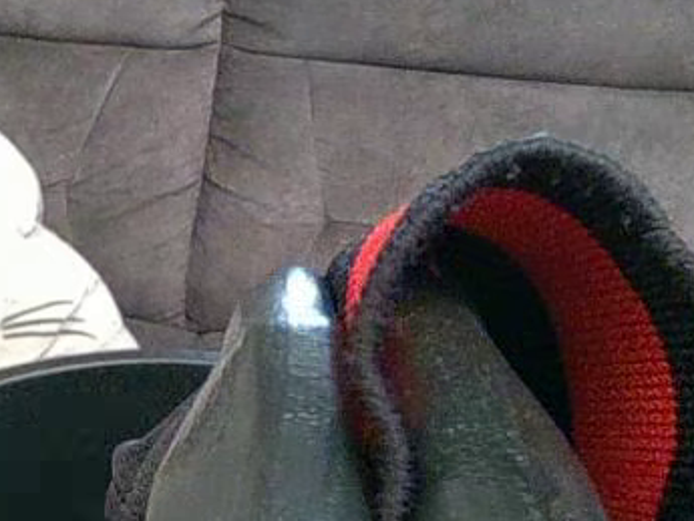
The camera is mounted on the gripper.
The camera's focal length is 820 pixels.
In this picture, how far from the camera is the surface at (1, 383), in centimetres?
Depth: 31.7 cm.
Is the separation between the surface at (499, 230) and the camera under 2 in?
no
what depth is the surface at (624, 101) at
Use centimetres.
Roughly 86.9 cm from the viewpoint.
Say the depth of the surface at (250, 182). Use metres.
Close to 0.879 m.
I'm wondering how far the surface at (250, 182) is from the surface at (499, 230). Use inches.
They're about 31.9 in apart.
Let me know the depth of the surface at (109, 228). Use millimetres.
Approximately 880 mm.
